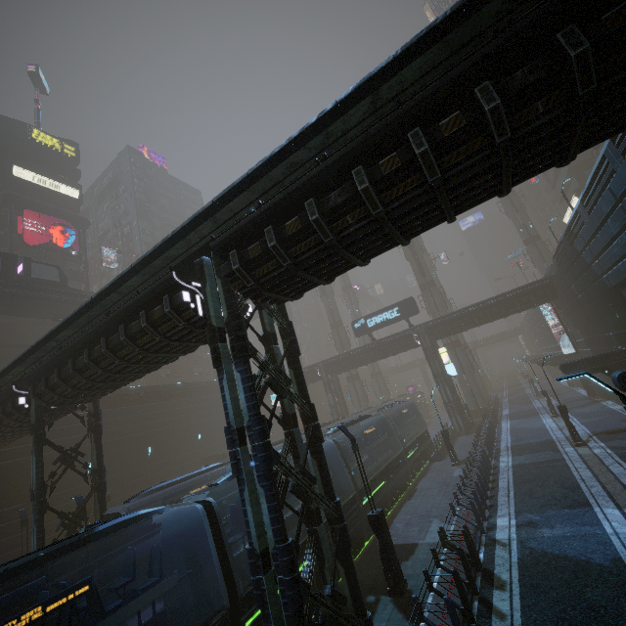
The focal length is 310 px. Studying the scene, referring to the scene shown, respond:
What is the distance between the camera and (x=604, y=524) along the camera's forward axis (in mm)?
11055

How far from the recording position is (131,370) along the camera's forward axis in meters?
13.6

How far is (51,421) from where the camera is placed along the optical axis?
15852mm

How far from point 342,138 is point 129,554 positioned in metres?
12.3

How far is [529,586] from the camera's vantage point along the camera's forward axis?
9203 millimetres

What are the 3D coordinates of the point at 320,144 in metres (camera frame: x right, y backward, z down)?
(0.17, -7.31, -3.94)

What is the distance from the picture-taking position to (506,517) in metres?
13.5

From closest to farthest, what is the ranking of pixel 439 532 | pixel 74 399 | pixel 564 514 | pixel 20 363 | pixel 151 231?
pixel 439 532 → pixel 564 514 → pixel 20 363 → pixel 74 399 → pixel 151 231

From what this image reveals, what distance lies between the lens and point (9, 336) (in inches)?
1361

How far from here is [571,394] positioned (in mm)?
37656

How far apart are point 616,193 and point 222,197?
15729mm

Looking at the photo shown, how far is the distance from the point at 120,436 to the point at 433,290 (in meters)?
41.3

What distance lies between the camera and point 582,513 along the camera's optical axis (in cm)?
1218

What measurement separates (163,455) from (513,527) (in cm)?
3198

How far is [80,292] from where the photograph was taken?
32781 mm

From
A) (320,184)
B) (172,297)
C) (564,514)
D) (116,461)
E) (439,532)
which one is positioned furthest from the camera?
(116,461)

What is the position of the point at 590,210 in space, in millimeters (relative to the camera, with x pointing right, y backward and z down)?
(15269, -17234, -5628)

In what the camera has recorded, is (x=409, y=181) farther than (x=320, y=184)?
No

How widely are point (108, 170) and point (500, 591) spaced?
79.0 m

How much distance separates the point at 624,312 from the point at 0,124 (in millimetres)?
69771

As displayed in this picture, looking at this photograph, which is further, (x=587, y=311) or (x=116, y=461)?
(x=116, y=461)

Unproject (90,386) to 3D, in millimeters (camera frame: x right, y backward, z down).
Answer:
(-10281, -14461, 3412)

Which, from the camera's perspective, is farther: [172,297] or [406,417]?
[406,417]
